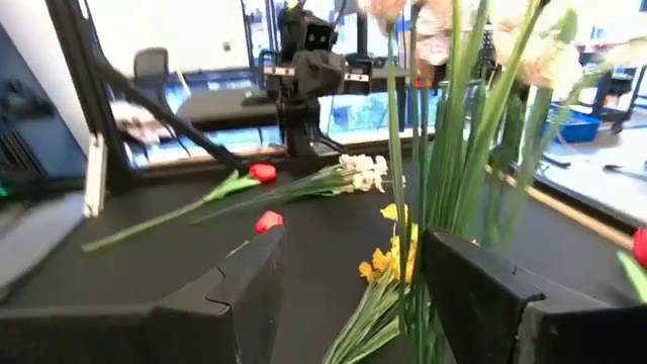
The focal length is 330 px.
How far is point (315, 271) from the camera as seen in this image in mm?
388

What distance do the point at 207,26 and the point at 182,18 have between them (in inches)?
8.17

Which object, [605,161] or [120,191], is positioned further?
[605,161]

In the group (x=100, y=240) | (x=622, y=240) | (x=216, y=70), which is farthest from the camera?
(x=216, y=70)

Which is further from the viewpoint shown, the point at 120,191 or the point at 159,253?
the point at 120,191

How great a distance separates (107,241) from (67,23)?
14.34 inches

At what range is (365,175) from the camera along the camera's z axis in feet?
1.937

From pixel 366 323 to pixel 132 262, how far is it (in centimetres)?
31.3

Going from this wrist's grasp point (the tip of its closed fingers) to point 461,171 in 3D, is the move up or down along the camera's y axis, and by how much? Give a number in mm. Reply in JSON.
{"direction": "up", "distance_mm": 23}

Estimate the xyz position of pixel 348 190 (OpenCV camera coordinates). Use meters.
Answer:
(0.032, 0.013, 0.587)

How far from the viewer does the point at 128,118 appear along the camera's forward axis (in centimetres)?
224.0

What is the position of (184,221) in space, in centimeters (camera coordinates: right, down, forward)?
(-22.7, 6.1, 51.2)

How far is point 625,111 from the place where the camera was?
3768 millimetres

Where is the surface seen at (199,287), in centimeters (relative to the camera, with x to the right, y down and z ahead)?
(-2.6, 2.1, 6.5)

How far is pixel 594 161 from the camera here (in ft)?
10.149

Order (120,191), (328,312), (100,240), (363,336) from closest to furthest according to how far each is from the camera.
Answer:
(363,336) → (328,312) → (100,240) → (120,191)

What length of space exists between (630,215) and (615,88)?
4.445 m

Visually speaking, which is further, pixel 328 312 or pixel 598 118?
pixel 598 118

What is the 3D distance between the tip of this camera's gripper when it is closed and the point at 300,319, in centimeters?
24.5

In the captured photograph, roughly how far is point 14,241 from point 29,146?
283.9 cm

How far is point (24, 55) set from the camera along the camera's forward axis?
265.0 centimetres

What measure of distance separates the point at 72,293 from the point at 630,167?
12.947 ft

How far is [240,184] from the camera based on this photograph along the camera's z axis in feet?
2.011

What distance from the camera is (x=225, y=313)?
0.184 feet

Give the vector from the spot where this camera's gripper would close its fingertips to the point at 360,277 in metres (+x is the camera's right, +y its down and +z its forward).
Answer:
(0.024, 0.089, 0.266)

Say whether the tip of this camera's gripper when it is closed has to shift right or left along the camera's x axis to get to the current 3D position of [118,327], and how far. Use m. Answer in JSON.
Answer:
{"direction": "left", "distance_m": 0.033}

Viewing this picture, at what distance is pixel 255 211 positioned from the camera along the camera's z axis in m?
0.533
